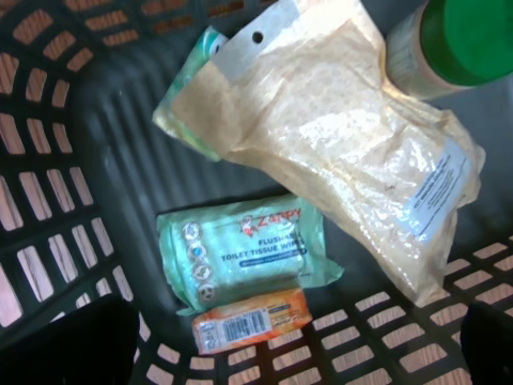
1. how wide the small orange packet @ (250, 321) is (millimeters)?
28
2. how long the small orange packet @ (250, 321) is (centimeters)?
7.5
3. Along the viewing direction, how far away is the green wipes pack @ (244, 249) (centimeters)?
25.1
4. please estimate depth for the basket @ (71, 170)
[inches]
8.6
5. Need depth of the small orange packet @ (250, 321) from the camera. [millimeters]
225
